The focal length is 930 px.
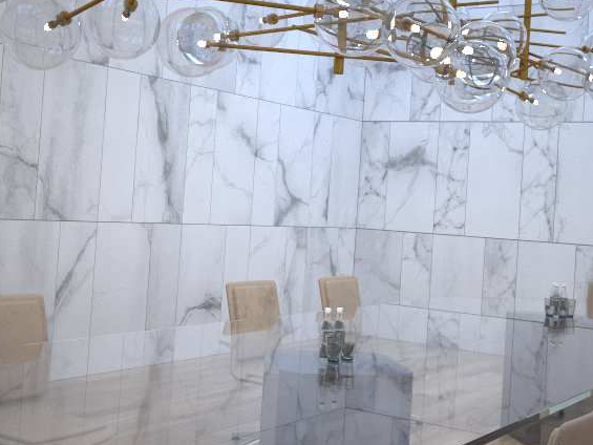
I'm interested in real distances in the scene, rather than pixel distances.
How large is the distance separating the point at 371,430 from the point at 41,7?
6.00 feet

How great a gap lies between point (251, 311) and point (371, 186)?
5.25m

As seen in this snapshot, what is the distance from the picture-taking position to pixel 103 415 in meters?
2.79

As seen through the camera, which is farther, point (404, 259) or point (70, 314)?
point (404, 259)

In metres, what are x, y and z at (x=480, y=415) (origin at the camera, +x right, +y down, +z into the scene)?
(0.60, 0.63, 3.05)

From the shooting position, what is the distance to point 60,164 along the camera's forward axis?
7.21 m

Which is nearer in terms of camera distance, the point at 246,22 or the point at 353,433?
the point at 353,433

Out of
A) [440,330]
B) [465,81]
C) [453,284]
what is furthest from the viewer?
[453,284]

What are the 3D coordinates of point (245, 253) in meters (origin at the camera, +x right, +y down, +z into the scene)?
(-0.50, 0.30, 9.15)

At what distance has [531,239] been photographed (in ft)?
31.5

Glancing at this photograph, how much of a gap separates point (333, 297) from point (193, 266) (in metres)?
2.41

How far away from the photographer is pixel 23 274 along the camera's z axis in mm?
7009

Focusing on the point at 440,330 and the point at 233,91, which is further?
the point at 233,91

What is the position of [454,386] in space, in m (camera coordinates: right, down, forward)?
(0.60, 0.62, 3.52)

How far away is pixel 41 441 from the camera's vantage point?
2.48 m

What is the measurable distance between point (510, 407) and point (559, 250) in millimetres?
6561

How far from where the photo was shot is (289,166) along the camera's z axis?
9.67 metres

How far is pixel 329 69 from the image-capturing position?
10.2 m

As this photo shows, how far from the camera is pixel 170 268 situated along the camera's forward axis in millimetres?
8300

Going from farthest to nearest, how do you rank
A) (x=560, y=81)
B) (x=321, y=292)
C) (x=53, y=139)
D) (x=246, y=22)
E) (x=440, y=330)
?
(x=53, y=139) → (x=321, y=292) → (x=440, y=330) → (x=560, y=81) → (x=246, y=22)

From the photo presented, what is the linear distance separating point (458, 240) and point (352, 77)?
87.8 inches

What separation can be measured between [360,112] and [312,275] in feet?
6.67

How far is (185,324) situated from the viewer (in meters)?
8.51
